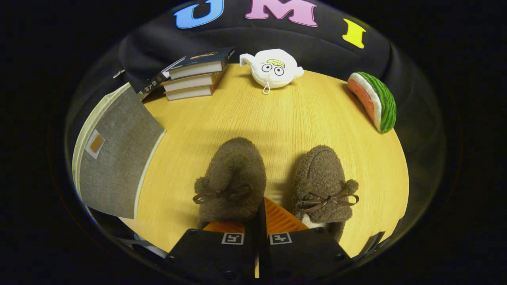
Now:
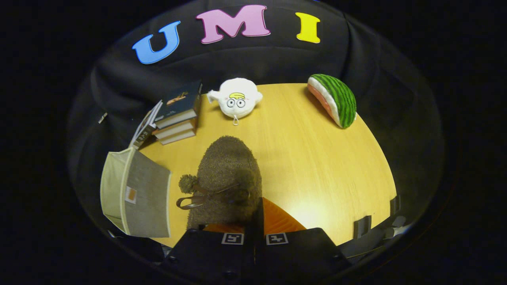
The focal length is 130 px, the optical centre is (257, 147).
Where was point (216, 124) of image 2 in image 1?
[241, 89]
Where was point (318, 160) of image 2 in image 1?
[357, 158]
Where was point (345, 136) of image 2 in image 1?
[382, 142]
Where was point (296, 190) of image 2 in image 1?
hidden
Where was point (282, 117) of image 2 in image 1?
[320, 101]
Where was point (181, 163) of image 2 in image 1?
[182, 123]
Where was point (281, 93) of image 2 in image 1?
[319, 80]
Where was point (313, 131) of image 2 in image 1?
[353, 125]
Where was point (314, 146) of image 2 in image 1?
[354, 140]
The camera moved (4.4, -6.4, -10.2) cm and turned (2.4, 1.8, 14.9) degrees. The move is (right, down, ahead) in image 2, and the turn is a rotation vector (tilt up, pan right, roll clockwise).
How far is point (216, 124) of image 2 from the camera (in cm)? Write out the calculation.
Match in image 1: (241, 89)
Lens distortion: too large to triangulate
Depth ≈ 45.8 cm
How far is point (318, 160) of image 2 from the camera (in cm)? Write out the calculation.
Match in image 1: (357, 158)
Lens distortion: too large to triangulate
Depth ≈ 33.4 cm
